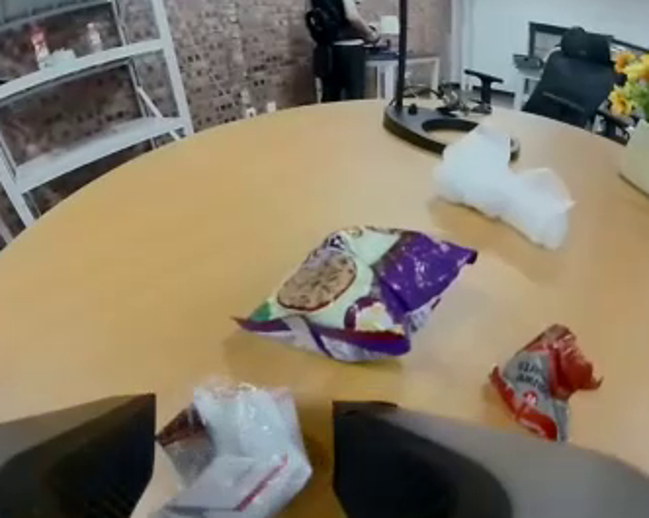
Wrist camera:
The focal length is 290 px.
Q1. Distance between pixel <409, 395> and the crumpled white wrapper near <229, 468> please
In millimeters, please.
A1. 80 millimeters

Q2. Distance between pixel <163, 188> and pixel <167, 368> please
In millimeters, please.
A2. 245 millimeters

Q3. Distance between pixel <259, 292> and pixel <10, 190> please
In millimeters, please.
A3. 1416 millimeters

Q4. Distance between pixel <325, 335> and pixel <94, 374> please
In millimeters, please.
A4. 123 millimeters

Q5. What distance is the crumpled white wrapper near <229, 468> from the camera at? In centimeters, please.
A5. 7.7 centimeters

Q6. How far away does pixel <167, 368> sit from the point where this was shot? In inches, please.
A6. 5.0 inches

